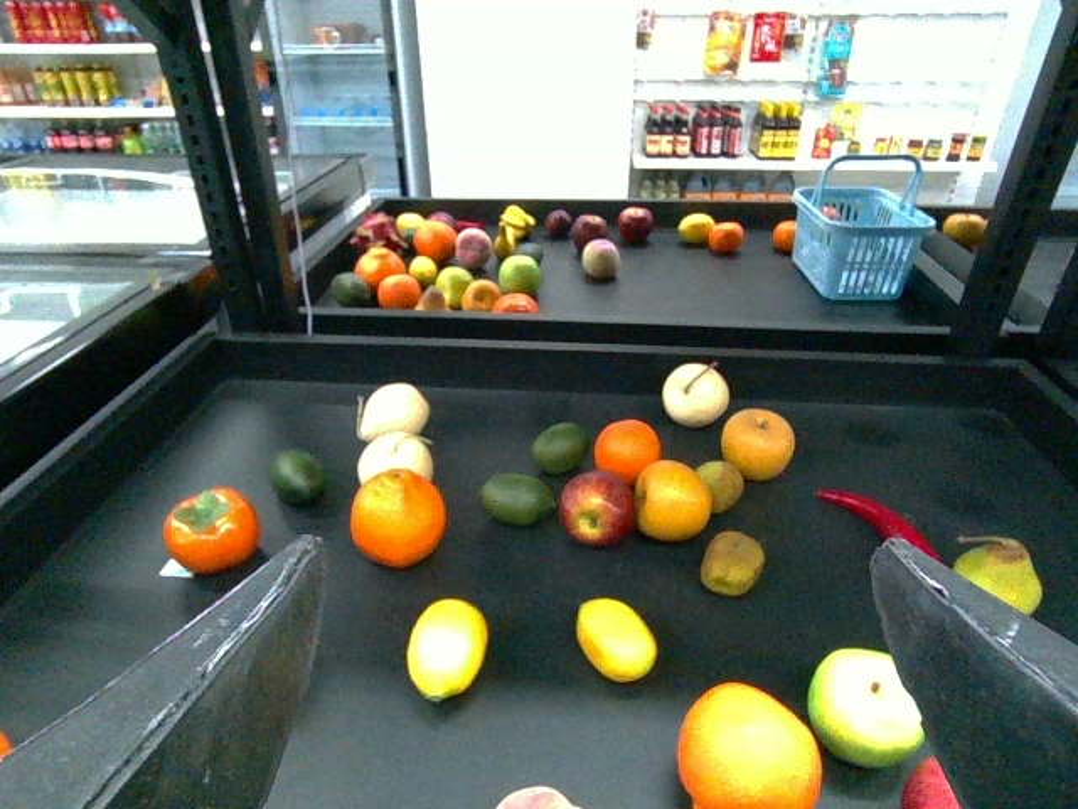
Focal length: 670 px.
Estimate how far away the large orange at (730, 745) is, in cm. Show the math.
True size ≈ 9.2 cm
Edges: (677, 745), (816, 745)
Size in pixels = 816 − 677 = 139 px
Depth = focal length × true size ÷ size in pixels = 670 × 9.2 ÷ 139 = 44.3 cm
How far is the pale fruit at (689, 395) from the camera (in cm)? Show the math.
True size ≈ 8.7 cm
Edges: (662, 395), (728, 395)
Size in pixels = 728 − 662 = 66 px
Depth = focal length × true size ÷ size in pixels = 670 × 8.7 ÷ 66 = 88.3 cm
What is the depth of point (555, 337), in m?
1.080
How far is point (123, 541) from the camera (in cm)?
72.6
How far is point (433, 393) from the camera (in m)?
0.993
